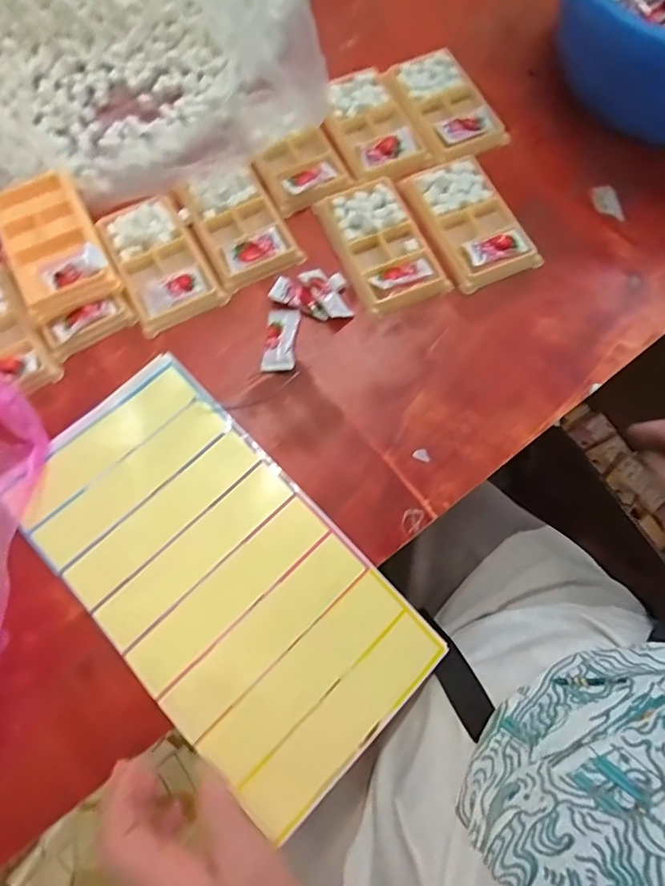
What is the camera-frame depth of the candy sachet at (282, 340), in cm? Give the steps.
Opposite edges: (284, 308), (276, 373)
Physical span across the view ≈ 5.6 cm
Span in pixels = √((284 − 276)² + (373 − 308)²) = 65 px
Focal length ≈ 510 px
Distance = focal length × physical span ÷ span in pixels = 510 × 5.6 ÷ 65 = 43.9 cm
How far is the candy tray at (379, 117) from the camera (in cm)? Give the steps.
Opposite edges: (336, 78), (399, 178)
Physical span across the view ≈ 11.9 cm
Span in pixels = √((399 − 336)² + (178 − 78)²) = 118 px
Distance = focal length × physical span ÷ span in pixels = 510 × 11.9 ÷ 118 = 51.4 cm
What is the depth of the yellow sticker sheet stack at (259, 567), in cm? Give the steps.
Opposite edges: (61, 433), (360, 756)
Physical span across the view ≈ 33.7 cm
Span in pixels = √((360 − 61)² + (756 − 433)²) = 440 px
Distance = focal length × physical span ÷ span in pixels = 510 × 33.7 ÷ 440 = 39.1 cm
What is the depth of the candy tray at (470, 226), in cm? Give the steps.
Opposite edges: (436, 166), (502, 279)
Physical span across the view ≈ 12.2 cm
Span in pixels = √((502 − 436)² + (279 − 166)²) = 131 px
Distance = focal length × physical span ÷ span in pixels = 510 × 12.2 ÷ 131 = 47.5 cm
